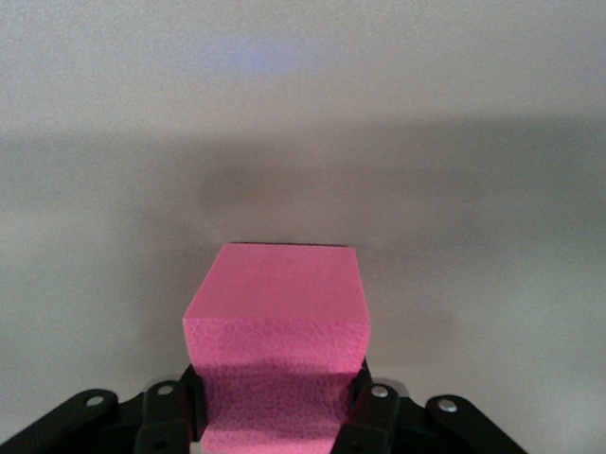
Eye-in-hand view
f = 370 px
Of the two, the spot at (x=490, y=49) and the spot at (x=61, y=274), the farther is the spot at (x=61, y=274).
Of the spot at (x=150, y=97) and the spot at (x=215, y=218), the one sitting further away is the spot at (x=215, y=218).
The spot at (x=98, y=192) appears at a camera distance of 156 millimeters.
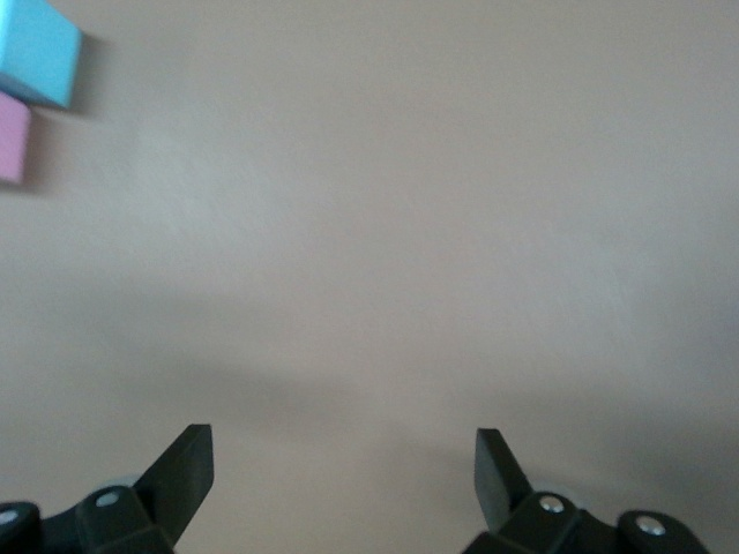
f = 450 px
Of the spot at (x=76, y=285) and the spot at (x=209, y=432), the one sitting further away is the spot at (x=76, y=285).
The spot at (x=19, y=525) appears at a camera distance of 94 millimeters.
